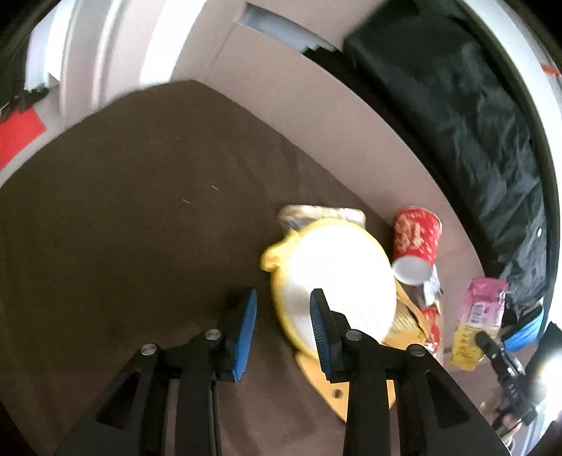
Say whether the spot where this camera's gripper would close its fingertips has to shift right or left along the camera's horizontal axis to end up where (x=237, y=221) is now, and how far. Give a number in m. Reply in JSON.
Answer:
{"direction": "left", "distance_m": 0.030}

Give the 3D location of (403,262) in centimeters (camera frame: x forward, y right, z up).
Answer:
(22.2, 14.1, -3.1)

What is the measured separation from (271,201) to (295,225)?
2.9 centimetres

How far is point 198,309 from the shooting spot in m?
0.107

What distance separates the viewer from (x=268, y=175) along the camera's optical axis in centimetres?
19.2

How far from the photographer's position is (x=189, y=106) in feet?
0.597

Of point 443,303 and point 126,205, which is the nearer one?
point 126,205

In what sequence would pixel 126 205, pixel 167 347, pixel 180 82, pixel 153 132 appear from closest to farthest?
pixel 167 347 → pixel 126 205 → pixel 153 132 → pixel 180 82

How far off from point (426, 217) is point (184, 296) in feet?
0.922

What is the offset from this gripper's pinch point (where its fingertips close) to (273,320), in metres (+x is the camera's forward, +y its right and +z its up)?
(-0.002, -0.005, -0.018)

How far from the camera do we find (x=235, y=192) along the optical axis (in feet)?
0.530

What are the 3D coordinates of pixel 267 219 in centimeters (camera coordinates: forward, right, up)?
(16.6, -1.1, 1.3)

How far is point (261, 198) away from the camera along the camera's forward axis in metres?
0.174

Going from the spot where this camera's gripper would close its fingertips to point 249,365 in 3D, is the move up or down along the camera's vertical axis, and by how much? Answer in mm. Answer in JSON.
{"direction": "down", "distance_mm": 37}

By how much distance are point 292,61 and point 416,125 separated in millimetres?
161

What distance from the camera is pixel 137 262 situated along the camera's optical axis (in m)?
0.099

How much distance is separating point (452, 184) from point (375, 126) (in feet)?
0.409

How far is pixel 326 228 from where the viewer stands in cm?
15.9

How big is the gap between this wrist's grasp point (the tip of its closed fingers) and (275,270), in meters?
0.016

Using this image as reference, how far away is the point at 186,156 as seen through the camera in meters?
0.151

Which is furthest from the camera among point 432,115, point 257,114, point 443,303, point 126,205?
point 443,303

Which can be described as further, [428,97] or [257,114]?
[257,114]

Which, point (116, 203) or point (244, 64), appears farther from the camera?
point (244, 64)

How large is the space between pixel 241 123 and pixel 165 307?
198 mm

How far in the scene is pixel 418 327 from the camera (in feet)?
0.532

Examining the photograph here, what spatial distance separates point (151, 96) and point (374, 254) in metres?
0.267

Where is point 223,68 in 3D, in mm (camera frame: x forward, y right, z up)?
(221, -79, 229)
